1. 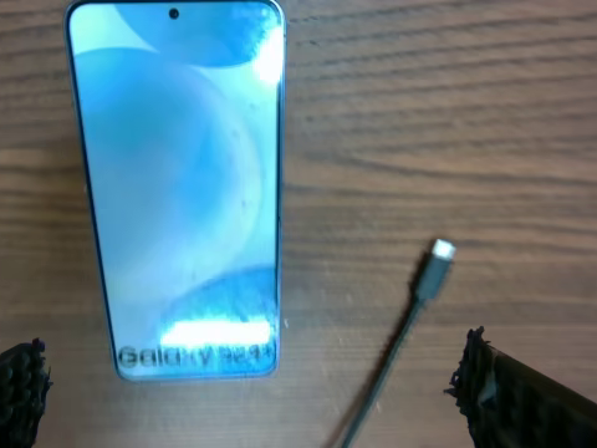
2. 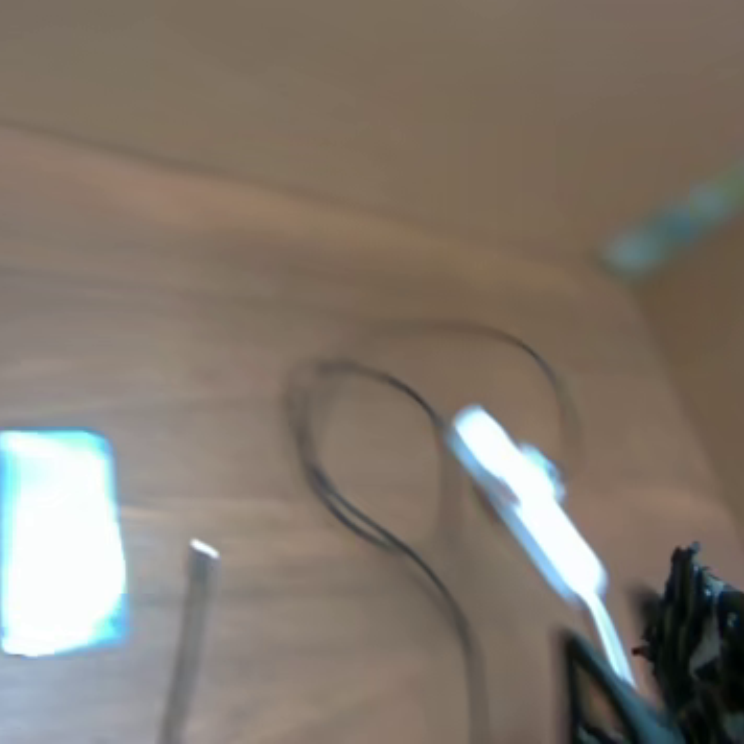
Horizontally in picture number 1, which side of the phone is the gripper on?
right

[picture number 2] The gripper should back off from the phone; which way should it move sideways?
right

